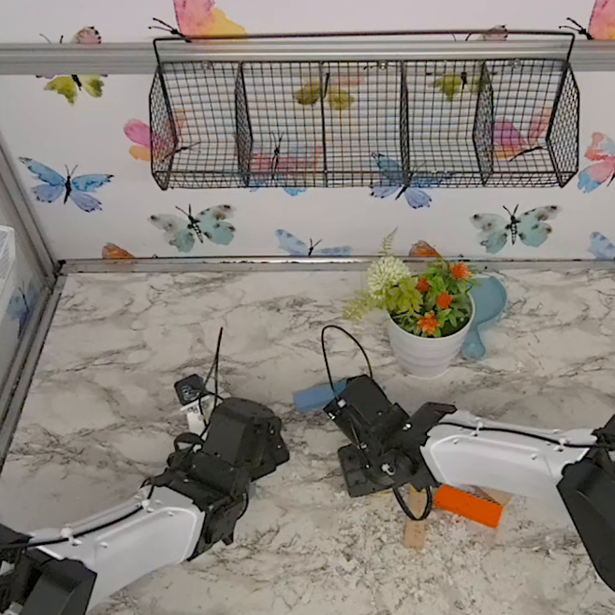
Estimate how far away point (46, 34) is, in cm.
95.1
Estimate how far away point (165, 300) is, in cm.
119.3
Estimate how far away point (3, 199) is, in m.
1.119
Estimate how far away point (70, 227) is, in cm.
120.3
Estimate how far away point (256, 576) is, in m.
0.897
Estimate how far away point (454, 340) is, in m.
0.996
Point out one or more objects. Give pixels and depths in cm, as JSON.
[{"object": "white pot with flowers", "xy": [431, 307], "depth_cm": 99.1}]
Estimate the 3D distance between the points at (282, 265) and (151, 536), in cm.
75.9
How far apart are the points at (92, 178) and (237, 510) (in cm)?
68.4
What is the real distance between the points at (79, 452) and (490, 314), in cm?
66.1
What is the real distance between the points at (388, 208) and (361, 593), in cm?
62.0
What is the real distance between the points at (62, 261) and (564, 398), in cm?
89.6
